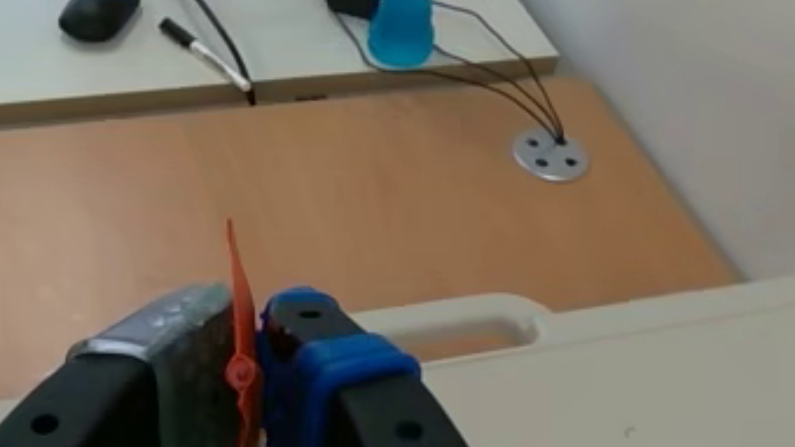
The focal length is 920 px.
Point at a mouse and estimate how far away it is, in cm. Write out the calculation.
Location: (104, 8)
Edge pixels: (61, 12), (134, 12)
Span in pixels = 134 − 61 = 73 px
Physical span ≈ 7.1 cm
Depth = focal length × physical span / span in pixels = 920 × 7.1 / 73 = 89.5 cm
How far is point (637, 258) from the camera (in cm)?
79.6
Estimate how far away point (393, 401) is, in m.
0.097
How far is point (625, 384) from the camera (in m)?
0.433
